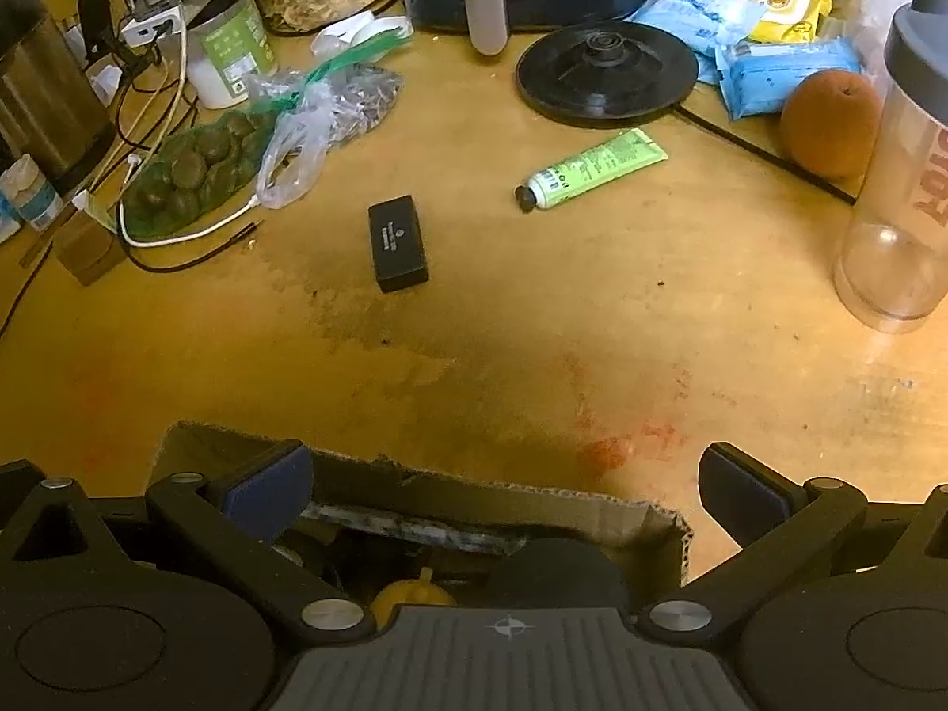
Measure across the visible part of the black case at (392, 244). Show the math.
Physical size ≈ 3.5 cm
Edges: (371, 248), (422, 239)
Size in the image = √((422 − 371)² + (248 − 239)²) = 52 px
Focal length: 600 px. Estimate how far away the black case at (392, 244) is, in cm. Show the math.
Depth = focal length × physical size / size in the image = 600 × 3.5 / 52 = 40.4 cm
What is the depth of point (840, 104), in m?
0.34
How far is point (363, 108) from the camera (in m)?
0.48
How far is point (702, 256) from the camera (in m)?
0.36
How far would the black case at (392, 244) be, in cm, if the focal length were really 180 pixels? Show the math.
Depth = focal length × physical size / size in the image = 180 × 3.5 / 52 = 12.1 cm
